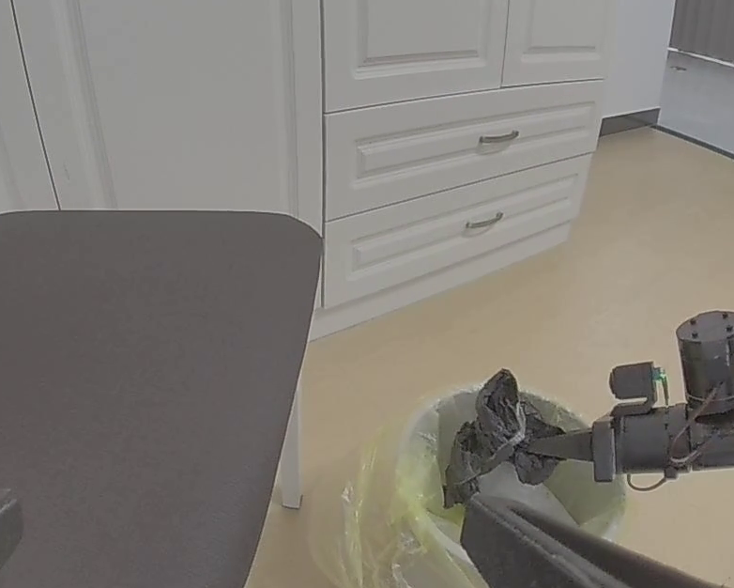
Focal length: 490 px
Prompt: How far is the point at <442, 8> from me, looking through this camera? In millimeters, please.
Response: 731 mm from the camera.

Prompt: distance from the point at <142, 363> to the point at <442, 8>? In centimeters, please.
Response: Around 74 cm, point to point.

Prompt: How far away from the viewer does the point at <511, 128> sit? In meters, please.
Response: Maybe 0.97 m.

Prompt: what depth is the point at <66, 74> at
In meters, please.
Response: Depth: 0.46 m.

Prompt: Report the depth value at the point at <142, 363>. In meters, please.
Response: The depth is 0.26 m.

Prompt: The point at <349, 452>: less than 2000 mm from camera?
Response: Yes

